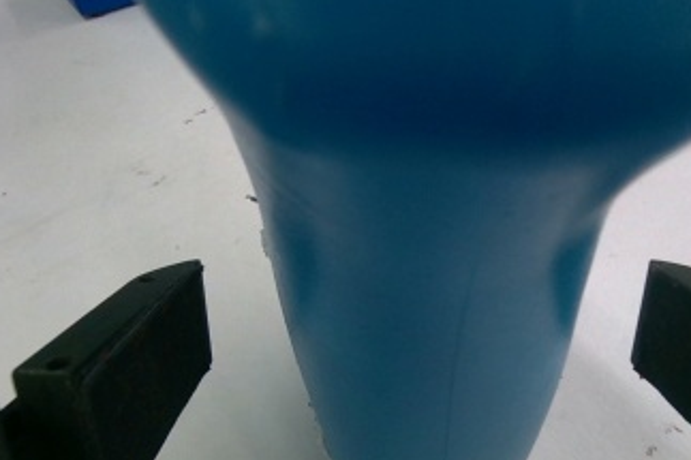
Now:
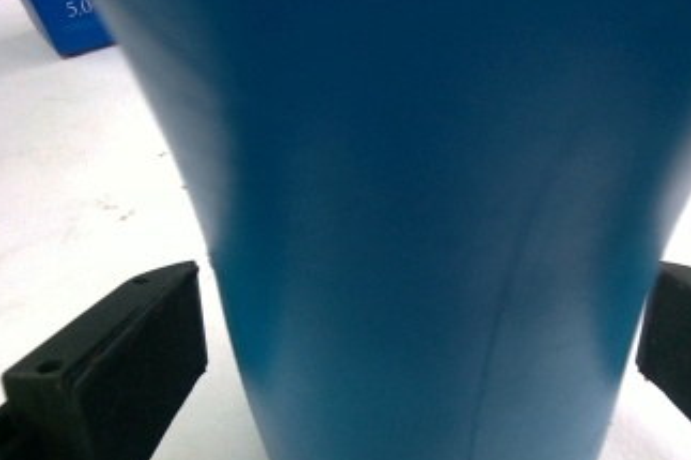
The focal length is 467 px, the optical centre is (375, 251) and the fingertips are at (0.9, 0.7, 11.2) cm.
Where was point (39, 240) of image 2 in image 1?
[83, 203]
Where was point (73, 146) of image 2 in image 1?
[104, 112]
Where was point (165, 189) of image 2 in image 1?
[194, 156]
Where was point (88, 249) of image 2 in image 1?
[127, 212]
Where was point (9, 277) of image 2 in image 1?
[60, 236]
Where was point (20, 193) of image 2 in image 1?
[60, 158]
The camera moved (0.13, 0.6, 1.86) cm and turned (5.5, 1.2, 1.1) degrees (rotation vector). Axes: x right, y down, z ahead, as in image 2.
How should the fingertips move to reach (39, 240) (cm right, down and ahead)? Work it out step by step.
Match in image 1: (83, 203)
Lens distortion: small
With the camera's turn undone = (83, 203) rotated by (-5.5, -1.2, -1.1) degrees = (70, 253)
Disparity in x = 70 - 39 = 31 px
Pixels from centre = 70 - 375 = -305 px
Depth = (focal length * move right - pixels from centre * move ahead) / disparity = (467 * 0.13 - (-305) * 1.86) / 31 = (60.71 - (-567.3)) / 31 = 628.01 / 31 = 20.3 cm
Right of the camera ~ -14.8 cm
Down from the camera ~ -0.5 cm
Offset = (right, down, depth) - fingertips = (-14.8, -0.5, 20.3) - (0.9, 0.7, 11.2) = (-15.7, -1.2, 9.1) cm
Would the fingertips close on that exact spot? no
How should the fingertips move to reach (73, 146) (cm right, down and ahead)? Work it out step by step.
Match in image 1: (104, 112)
Lens distortion: small
With the camera's turn undone = (104, 112) rotated by (-5.5, -1.2, -1.1) degrees = (95, 163)
Disparity in x = 95 - 73 = 22 px
Pixels from centre = 95 - 375 = -280 px
Depth = (focal length * move right - pixels from centre * move ahead) / disparity = (467 * 0.13 - (-280) * 1.86) / 22 = (60.71 - (-520.8)) / 22 = 581.51 / 22 = 26.4 cm
Right of the camera ~ -17.2 cm
Down from the camera ~ -6.0 cm
Offset = (right, down, depth) - fingertips = (-17.2, -6.0, 26.4) - (0.9, 0.7, 11.2) = (-18.1, -6.7, 15.2) cm
Would the fingertips close on that exact spot? no
